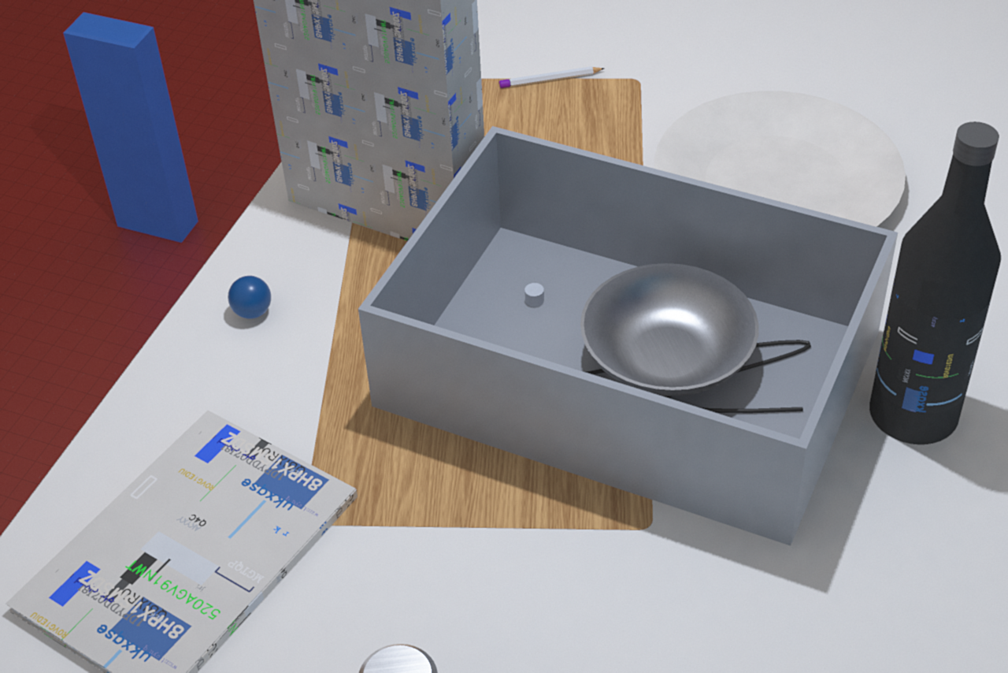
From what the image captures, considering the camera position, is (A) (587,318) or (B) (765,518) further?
(A) (587,318)

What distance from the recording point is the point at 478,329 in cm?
143.0

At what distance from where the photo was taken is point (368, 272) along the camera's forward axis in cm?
149.2

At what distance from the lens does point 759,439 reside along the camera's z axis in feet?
3.88

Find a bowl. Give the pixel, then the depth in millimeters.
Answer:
(669,329), 1411 millimeters

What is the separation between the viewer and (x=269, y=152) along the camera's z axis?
120.45 inches

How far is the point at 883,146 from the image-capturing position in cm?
156.7

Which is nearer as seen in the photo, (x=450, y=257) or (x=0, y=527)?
(x=450, y=257)

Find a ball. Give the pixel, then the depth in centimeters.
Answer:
[249,296], 142.6 centimeters

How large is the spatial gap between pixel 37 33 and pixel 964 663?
2728 millimetres

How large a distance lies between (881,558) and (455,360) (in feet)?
1.23

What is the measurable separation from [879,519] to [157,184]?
1.83m

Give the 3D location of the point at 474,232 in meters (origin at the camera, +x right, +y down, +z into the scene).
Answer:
(-0.028, -0.097, 1.464)

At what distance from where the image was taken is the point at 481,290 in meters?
1.47

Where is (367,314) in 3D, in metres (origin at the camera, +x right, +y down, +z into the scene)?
(-0.112, -0.018, 1.287)

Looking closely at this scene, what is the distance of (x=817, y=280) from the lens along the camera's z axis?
54.94 inches

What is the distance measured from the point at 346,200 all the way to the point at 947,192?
1.975 ft

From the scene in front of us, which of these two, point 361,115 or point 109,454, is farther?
point 361,115

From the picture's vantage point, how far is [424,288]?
4.551ft
